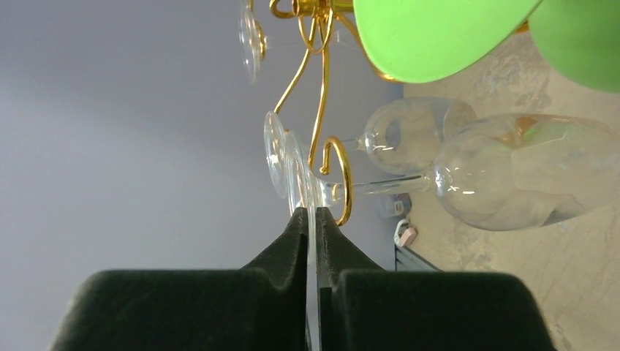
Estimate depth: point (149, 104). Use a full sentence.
Point (149, 104) lies at roughly 0.547 m from the camera.
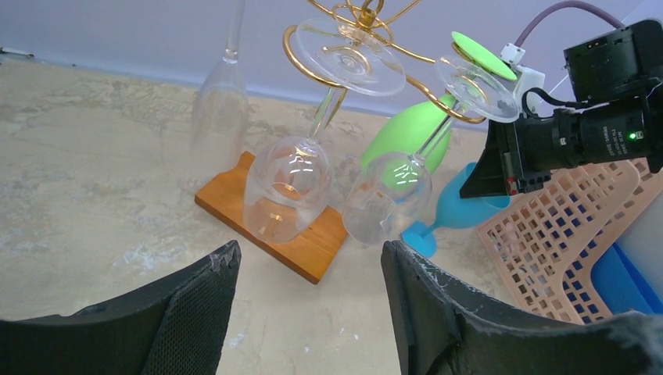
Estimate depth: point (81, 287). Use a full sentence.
Point (81, 287) lies at roughly 0.369 m from the camera.
